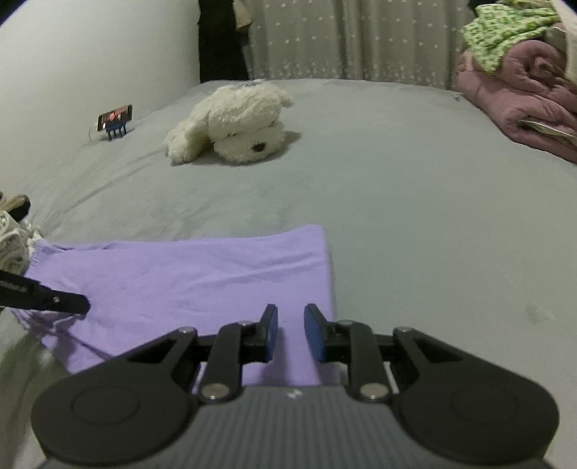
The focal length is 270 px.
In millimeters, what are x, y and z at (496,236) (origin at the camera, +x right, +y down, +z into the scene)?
(218, -11, 229)

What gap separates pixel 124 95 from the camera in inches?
52.39

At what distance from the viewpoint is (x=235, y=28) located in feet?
5.77

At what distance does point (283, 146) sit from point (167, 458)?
459 millimetres

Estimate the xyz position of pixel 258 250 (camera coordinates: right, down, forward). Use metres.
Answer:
(-0.032, 0.004, 0.234)

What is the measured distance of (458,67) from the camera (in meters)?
1.43

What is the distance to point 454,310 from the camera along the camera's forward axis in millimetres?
176

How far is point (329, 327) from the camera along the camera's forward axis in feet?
0.34

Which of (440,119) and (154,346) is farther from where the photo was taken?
(440,119)

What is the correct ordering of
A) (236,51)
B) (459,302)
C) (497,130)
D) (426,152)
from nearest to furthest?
1. (459,302)
2. (426,152)
3. (497,130)
4. (236,51)

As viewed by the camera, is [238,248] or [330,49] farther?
[330,49]

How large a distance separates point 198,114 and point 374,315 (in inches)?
15.49

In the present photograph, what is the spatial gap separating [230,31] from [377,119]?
2170mm

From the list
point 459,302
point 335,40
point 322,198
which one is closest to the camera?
point 459,302

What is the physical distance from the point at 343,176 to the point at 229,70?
7.807 ft

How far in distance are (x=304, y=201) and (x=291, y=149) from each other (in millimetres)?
168

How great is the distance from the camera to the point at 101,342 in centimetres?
16.9

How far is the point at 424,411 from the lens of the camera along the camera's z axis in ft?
0.15

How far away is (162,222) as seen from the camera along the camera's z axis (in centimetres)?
30.0

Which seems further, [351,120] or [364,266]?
[351,120]

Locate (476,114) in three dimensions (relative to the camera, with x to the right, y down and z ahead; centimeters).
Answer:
(57.8, -42.1, 62.8)

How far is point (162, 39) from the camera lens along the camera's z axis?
1436mm

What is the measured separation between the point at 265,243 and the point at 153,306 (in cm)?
11.3
